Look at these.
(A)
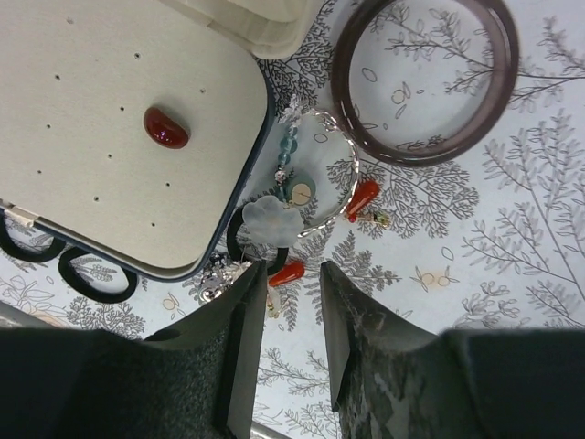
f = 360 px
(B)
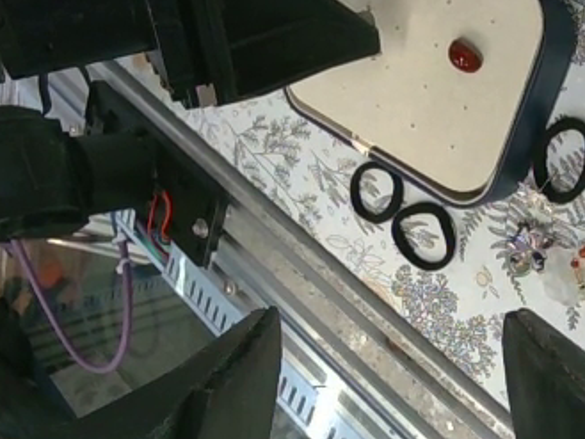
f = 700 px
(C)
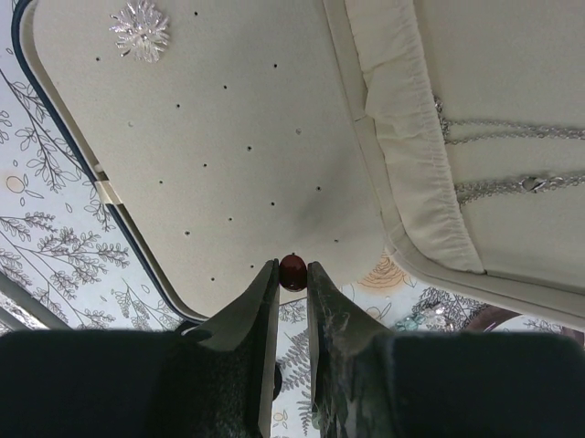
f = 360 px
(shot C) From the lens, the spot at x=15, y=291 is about 8.2 inches away.
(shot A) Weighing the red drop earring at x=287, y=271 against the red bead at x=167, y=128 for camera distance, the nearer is the red bead.
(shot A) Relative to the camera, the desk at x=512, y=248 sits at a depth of 7.3 inches.
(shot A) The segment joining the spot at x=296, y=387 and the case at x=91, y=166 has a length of 6.9 inches.
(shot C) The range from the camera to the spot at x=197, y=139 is 5.6 inches.
